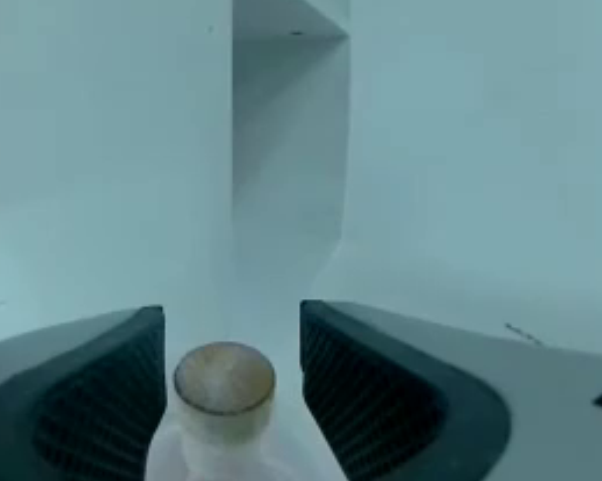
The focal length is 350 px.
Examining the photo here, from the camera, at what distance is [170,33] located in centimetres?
11.8

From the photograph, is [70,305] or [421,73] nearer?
[70,305]

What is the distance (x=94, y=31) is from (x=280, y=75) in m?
0.26

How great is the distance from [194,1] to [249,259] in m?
0.30

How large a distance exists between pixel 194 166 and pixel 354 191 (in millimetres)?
304

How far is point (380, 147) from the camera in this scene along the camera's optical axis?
39.3 centimetres

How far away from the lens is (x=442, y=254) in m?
0.42

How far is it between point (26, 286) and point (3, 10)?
0.20m

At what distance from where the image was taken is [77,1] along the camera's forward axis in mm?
123

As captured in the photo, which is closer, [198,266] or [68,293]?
[198,266]

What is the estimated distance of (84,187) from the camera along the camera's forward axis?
163 millimetres

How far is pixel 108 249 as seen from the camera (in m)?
0.17

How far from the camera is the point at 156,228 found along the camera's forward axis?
155 millimetres

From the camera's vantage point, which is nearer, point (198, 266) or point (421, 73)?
point (198, 266)

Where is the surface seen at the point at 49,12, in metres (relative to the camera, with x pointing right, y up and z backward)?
(-0.134, 0.119, -0.131)

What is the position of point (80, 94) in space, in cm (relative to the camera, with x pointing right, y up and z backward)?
(-11.1, 7.0, -14.3)

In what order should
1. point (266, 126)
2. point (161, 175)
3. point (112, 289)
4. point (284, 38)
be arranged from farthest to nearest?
point (266, 126) → point (284, 38) → point (112, 289) → point (161, 175)

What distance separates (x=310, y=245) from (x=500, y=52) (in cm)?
30.2

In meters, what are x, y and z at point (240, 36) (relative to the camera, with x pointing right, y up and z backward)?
(-0.058, 0.214, -0.322)

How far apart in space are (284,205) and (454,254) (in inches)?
8.16

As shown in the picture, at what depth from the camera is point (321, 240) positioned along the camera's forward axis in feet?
1.39

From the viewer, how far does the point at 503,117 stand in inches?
13.74

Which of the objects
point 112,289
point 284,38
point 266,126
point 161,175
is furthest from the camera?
point 266,126
